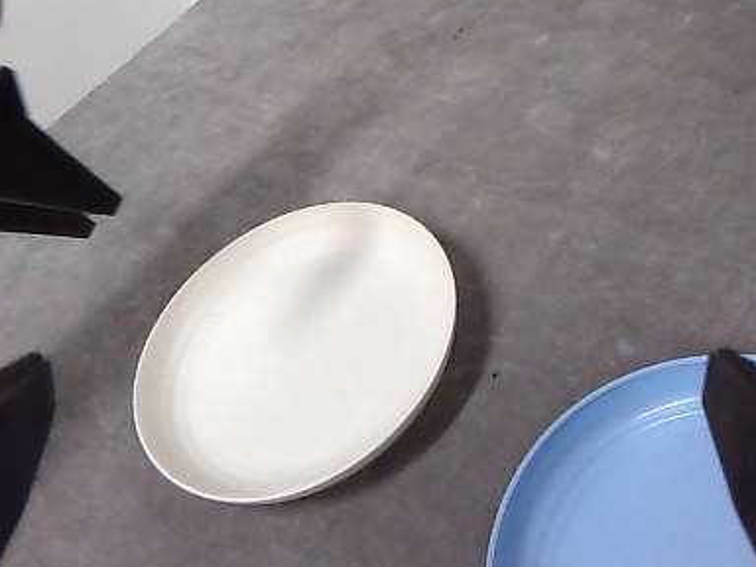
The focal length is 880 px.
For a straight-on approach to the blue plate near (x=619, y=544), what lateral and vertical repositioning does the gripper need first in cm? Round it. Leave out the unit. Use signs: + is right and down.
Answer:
[10, 21]
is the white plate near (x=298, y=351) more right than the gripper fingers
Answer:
nope
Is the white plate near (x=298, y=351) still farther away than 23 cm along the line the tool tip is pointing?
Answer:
yep
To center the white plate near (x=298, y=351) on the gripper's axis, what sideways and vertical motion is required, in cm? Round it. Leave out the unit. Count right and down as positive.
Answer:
[-5, 22]
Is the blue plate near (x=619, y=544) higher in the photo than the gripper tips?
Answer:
nope
